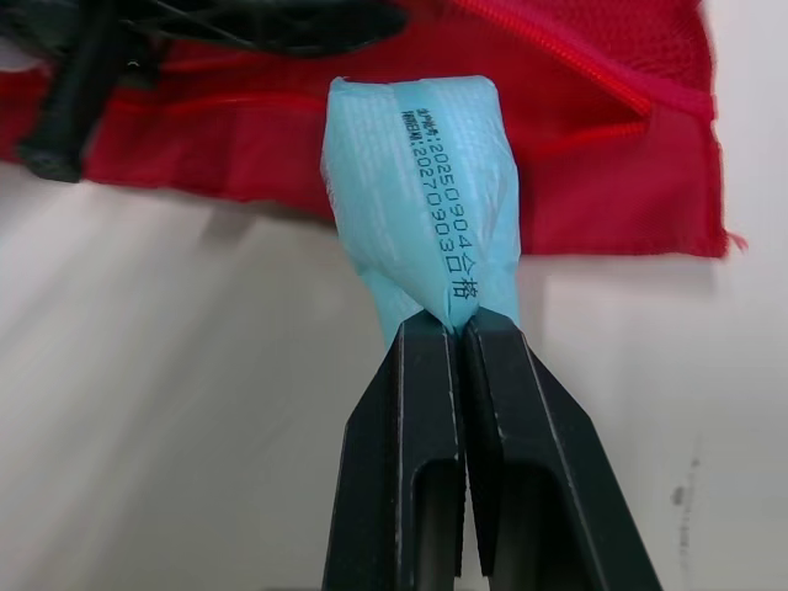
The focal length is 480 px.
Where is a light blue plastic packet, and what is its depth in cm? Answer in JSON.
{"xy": [418, 185], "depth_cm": 9.8}
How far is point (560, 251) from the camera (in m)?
0.14
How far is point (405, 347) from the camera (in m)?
0.07
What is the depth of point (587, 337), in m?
0.13
